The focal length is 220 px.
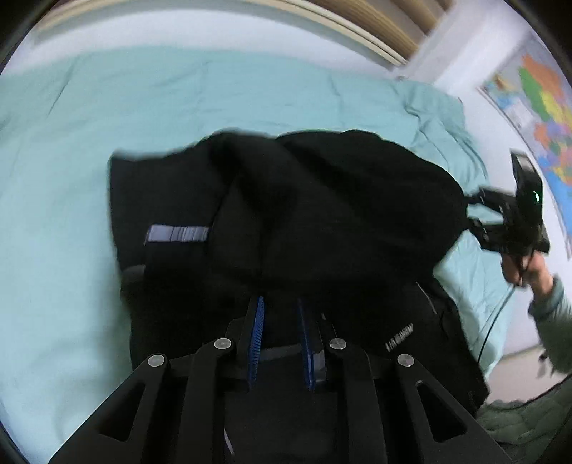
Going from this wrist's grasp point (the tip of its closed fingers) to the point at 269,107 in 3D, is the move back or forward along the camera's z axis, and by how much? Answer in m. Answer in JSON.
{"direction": "forward", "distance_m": 0.288}

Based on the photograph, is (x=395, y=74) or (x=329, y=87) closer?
(x=329, y=87)

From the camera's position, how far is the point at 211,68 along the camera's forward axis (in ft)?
1.232

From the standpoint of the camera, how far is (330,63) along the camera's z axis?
0.624 meters

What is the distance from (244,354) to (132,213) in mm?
182

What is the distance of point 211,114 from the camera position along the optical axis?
34.4 cm

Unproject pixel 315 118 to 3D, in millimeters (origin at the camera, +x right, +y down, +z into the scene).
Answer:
(81, -311, 475)

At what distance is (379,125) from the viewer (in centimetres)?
57.5

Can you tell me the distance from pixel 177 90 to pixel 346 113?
45.2 cm

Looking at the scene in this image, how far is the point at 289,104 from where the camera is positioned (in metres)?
0.448

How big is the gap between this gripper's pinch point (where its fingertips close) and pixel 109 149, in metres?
0.300

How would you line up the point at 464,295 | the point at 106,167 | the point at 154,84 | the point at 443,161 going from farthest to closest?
the point at 443,161 > the point at 464,295 > the point at 154,84 > the point at 106,167

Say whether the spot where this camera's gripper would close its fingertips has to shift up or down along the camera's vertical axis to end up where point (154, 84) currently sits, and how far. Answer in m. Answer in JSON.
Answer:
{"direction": "up", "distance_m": 0.354}

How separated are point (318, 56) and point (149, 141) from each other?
2.340 feet

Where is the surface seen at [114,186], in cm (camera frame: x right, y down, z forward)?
(-18.1, -6.4, 18.2)

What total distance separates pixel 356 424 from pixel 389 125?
0.783m

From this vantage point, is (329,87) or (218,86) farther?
(329,87)

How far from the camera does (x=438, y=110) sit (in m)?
0.637

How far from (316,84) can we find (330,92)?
0.048 meters

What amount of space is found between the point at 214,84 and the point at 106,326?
0.480 meters

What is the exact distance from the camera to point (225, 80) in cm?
38.5

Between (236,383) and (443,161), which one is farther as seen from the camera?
(443,161)

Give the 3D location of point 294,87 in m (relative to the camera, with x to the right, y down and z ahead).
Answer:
(0.030, -0.413, 0.471)

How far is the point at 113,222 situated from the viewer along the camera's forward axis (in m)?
0.171

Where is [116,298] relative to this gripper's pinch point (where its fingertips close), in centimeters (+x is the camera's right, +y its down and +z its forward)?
(-16.0, 1.7, 3.5)

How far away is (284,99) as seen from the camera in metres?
0.446

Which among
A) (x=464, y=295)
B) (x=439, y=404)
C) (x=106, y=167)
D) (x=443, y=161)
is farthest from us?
(x=443, y=161)
